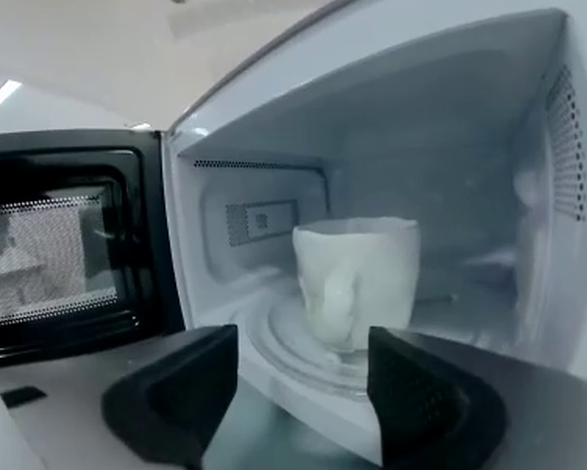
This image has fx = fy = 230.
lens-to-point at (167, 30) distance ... 252.5 cm
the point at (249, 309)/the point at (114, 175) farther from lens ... The point at (249, 309)
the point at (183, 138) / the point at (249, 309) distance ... 19.7 cm
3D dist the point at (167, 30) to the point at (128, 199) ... 417.6 cm
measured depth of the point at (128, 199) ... 20.3 cm
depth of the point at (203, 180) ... 24.3 cm
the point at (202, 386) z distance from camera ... 7.0 cm
